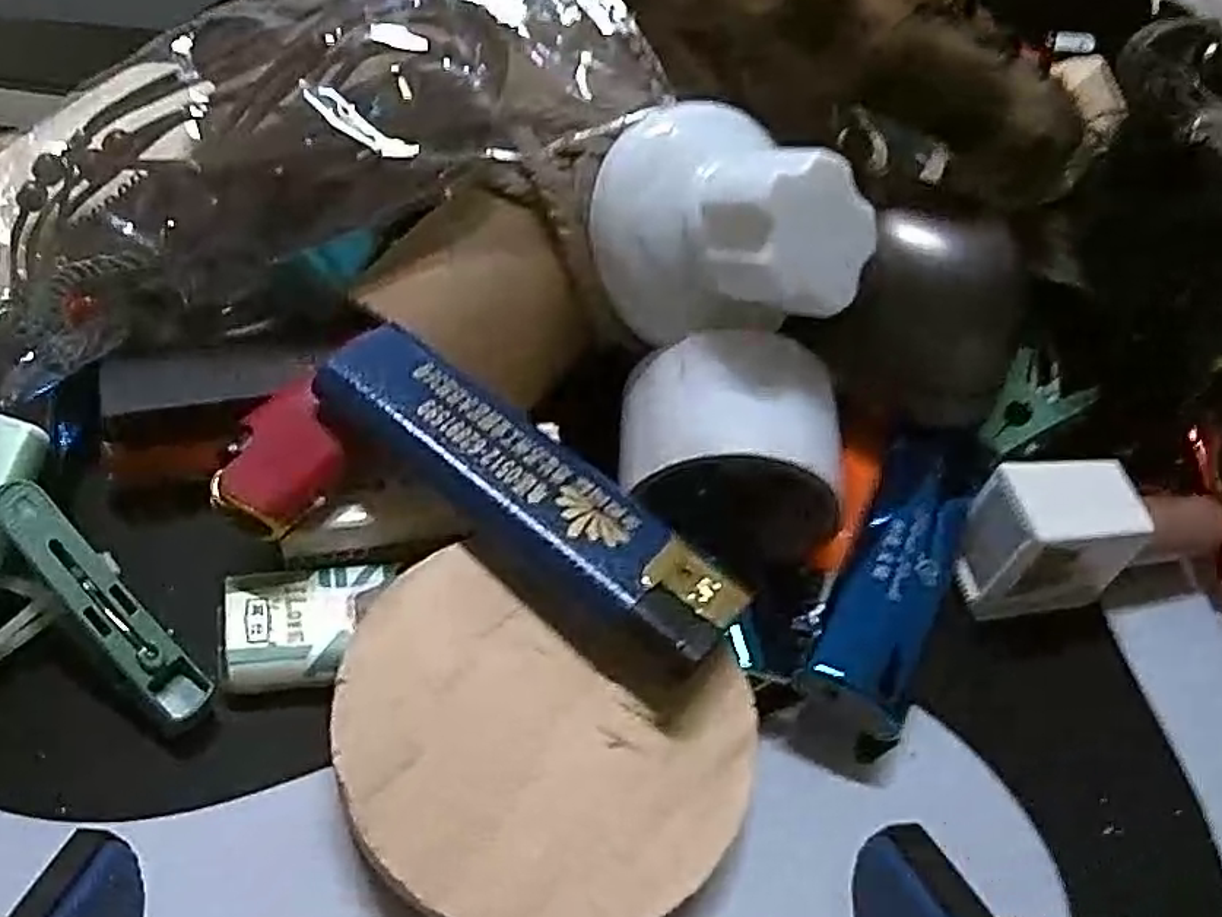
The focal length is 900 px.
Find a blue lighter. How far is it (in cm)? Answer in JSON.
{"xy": [526, 491], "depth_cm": 14.0}
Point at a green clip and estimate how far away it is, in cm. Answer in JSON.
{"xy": [102, 600], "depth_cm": 14.3}
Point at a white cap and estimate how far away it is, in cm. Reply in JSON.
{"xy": [730, 228], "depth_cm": 13.7}
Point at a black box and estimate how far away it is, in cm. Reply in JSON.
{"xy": [110, 9], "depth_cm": 20.1}
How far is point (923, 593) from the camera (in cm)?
15.7
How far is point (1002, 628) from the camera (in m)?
0.174
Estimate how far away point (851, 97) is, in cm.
14.6
